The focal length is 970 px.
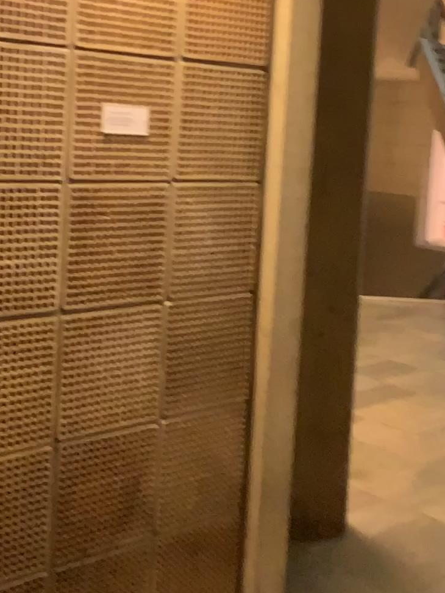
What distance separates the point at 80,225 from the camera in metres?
1.87

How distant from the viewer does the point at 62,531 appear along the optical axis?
1.97 m

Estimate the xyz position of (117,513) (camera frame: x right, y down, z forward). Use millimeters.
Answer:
(-215, 444, 2058)

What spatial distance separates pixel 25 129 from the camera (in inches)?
69.1

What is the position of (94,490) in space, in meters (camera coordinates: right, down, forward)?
(-0.26, 0.39, 2.01)

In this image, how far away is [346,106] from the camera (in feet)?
10.9

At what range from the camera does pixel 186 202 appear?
2033 mm

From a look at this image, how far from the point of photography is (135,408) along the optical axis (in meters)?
2.04

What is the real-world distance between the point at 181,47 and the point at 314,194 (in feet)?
4.43

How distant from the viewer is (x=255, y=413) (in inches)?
88.8

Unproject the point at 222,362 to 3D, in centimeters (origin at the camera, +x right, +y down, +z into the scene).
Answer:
(0, 15, 218)

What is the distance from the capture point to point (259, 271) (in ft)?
7.20

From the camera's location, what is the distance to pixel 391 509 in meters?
3.81
